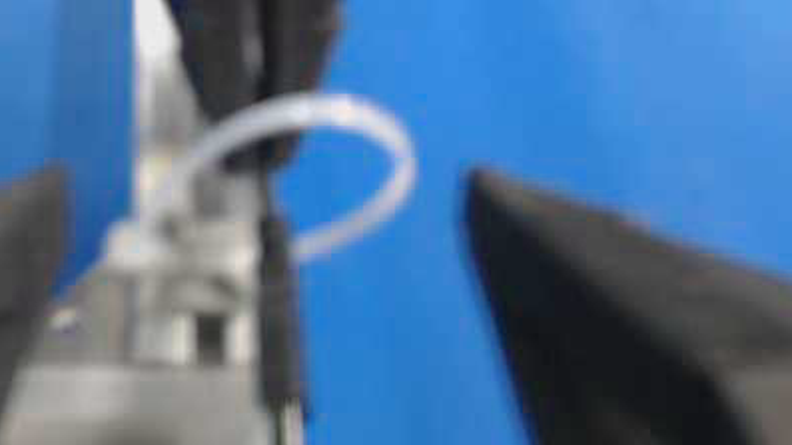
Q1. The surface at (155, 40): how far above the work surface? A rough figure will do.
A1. roughly 1 inch

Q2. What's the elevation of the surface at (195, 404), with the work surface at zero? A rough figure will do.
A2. roughly 1 inch

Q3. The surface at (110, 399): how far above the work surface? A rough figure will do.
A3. roughly 1 inch

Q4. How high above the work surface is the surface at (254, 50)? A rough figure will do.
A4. roughly 3 inches

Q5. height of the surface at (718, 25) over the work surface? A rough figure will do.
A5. roughly 0 inches

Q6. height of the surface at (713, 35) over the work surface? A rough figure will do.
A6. roughly 0 inches

